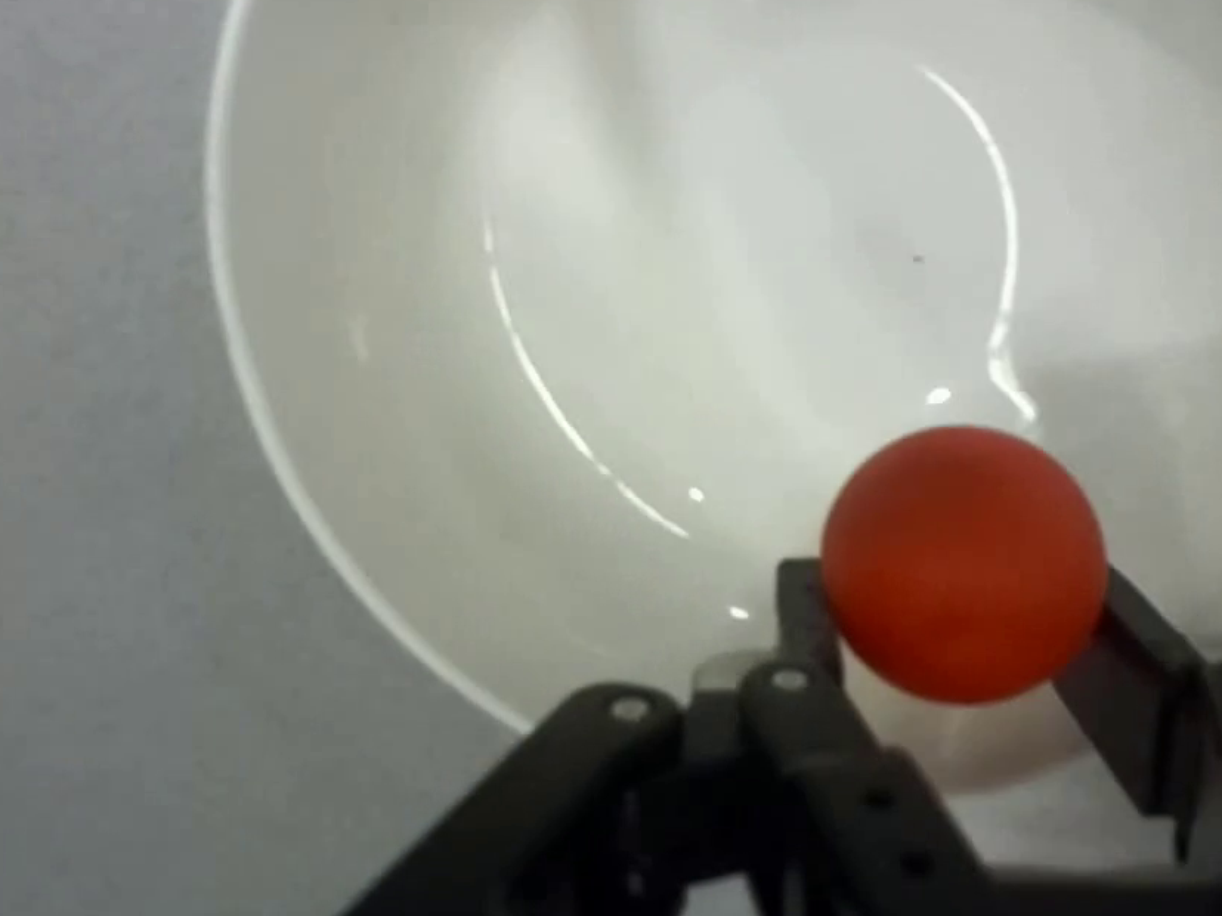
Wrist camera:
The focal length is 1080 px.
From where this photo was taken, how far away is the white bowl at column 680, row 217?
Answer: Roughly 213 mm from the viewpoint.
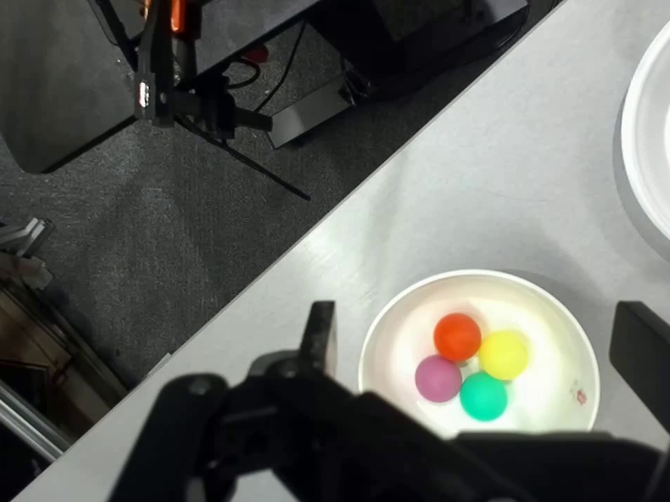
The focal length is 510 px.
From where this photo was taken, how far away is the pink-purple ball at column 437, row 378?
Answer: Roughly 418 mm from the viewpoint.
